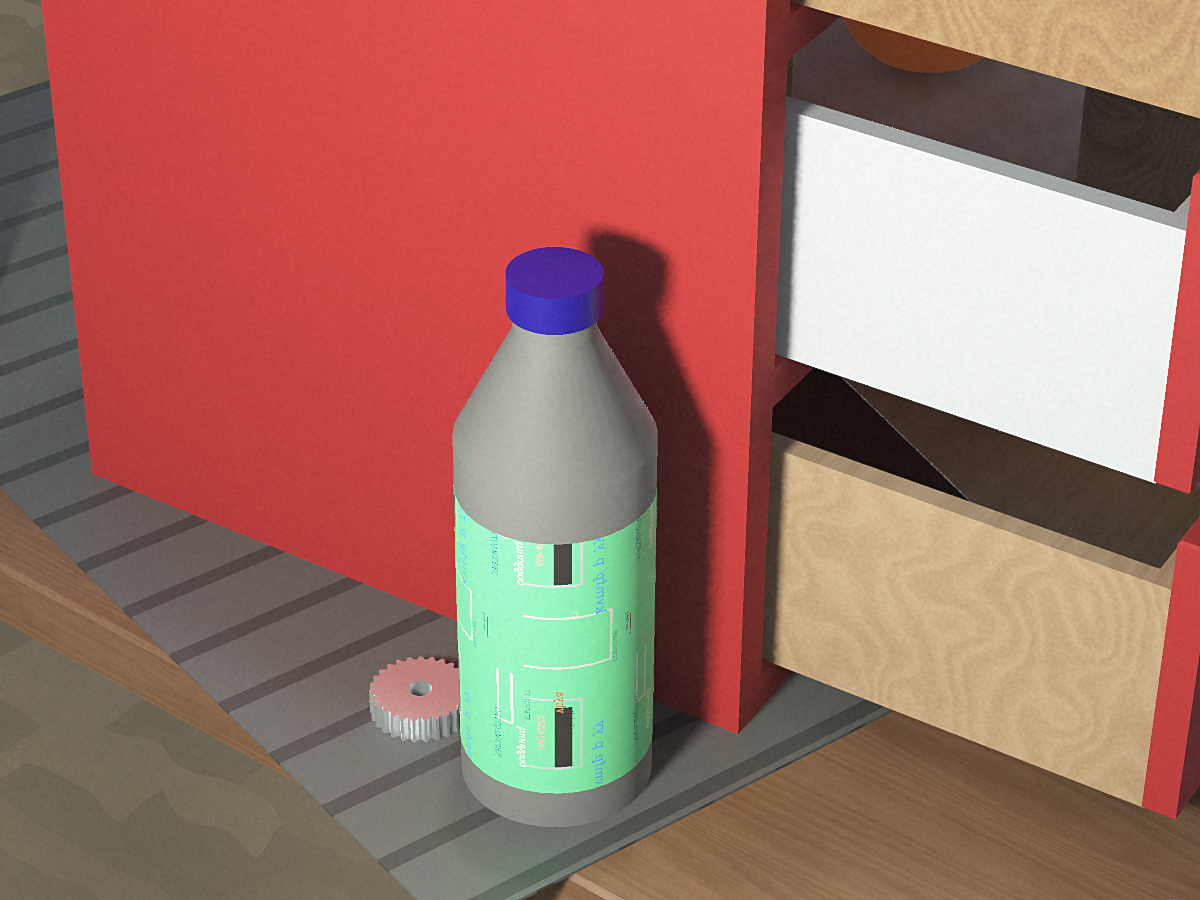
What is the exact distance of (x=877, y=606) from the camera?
1.061 meters

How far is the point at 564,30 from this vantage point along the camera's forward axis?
0.978 metres

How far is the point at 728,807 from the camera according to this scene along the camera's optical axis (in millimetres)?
1064

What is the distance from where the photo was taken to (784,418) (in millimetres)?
1203

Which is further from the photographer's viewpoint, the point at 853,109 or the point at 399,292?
the point at 853,109

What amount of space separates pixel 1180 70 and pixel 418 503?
347 mm

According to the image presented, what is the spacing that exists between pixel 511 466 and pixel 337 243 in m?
0.143

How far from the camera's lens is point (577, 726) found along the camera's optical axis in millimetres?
1029

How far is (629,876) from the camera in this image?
3.399 ft

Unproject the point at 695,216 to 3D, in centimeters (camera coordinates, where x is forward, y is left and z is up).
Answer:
(98.7, -3.0, 7.3)

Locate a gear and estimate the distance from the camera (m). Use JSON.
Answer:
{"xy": [416, 699], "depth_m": 1.092}

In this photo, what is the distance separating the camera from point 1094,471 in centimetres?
119.0

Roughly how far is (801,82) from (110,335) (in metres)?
0.272

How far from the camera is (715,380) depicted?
1.016 m

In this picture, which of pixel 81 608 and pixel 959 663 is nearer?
pixel 959 663

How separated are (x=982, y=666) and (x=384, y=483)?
0.742 ft

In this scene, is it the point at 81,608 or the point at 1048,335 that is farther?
the point at 81,608

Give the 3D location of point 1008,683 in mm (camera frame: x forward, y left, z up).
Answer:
(1046, -135, -77)
